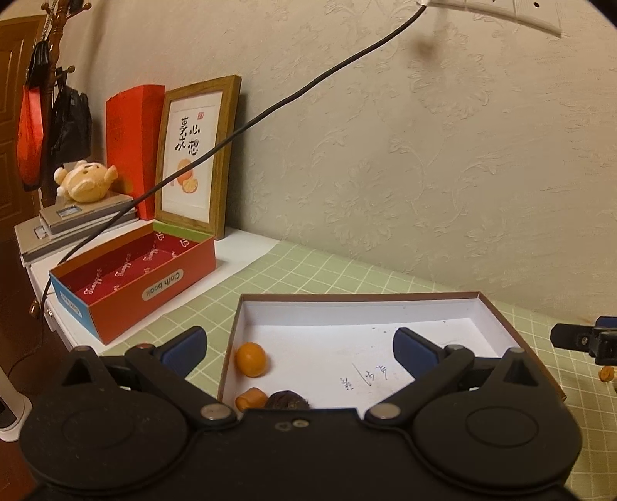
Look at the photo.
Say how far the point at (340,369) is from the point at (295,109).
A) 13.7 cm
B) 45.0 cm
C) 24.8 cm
B) 45.0 cm
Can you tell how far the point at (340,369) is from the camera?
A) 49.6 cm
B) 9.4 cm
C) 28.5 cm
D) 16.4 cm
C) 28.5 cm
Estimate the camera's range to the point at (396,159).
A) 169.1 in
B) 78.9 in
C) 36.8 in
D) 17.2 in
D) 17.2 in
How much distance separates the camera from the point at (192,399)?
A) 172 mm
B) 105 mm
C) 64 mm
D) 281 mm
C) 64 mm
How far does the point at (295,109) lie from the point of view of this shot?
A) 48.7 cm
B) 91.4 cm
A) 48.7 cm
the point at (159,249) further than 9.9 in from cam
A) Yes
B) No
A) Yes
